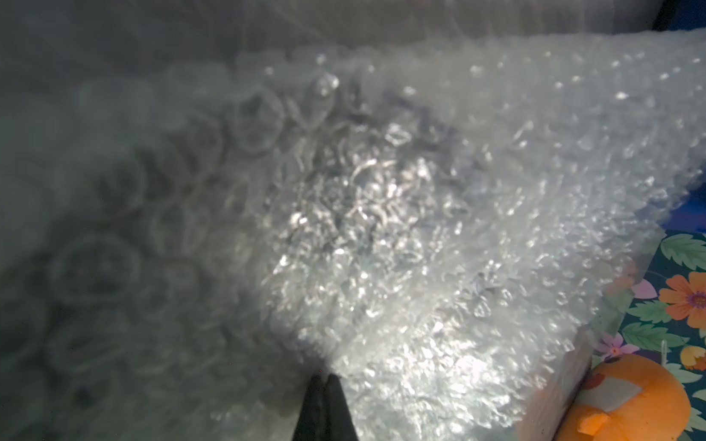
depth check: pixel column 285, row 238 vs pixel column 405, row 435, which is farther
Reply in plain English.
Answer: Pixel column 405, row 435, it's more distant.
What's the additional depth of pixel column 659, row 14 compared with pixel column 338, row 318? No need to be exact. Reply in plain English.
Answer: Pixel column 659, row 14 is farther by 9 centimetres.
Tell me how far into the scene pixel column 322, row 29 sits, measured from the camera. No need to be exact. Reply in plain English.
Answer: Looks like 7 centimetres.
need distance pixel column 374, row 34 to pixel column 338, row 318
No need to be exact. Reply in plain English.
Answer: They're about 8 centimetres apart.
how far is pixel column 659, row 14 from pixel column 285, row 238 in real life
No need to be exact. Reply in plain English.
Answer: approx 25 centimetres
